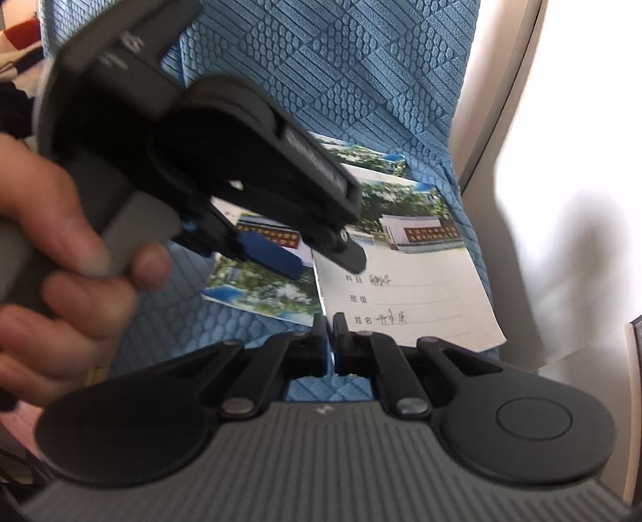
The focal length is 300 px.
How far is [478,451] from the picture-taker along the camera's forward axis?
0.040m

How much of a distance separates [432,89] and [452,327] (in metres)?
0.272

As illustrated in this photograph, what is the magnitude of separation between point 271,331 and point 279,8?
0.336 metres

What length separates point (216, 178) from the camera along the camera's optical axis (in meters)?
0.117

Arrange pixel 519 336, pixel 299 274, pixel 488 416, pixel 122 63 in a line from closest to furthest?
pixel 488 416, pixel 122 63, pixel 299 274, pixel 519 336

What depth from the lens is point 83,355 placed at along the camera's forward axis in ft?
0.290

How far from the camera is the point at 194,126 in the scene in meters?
0.088

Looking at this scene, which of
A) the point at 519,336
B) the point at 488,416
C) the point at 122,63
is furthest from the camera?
the point at 519,336

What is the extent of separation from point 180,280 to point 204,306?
36 mm

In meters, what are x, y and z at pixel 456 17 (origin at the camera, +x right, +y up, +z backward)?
(0.145, 0.262, -0.228)

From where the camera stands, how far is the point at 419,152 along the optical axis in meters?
0.368

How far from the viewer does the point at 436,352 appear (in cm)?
8.1

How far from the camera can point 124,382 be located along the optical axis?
0.185ft

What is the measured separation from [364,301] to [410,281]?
1.85 inches

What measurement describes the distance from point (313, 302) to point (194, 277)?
0.106m

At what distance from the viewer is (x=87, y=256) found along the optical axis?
0.078m

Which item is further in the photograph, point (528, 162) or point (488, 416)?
point (528, 162)

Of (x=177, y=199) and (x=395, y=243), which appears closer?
(x=177, y=199)

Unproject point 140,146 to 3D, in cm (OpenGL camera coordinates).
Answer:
(-7.2, 4.1, -9.4)

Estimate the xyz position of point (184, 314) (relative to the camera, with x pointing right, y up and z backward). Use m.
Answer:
(-0.114, -0.050, -0.219)

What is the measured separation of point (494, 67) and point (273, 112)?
41.0 centimetres

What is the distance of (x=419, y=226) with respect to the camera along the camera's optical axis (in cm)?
28.7

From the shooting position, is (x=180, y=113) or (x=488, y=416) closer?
(x=488, y=416)
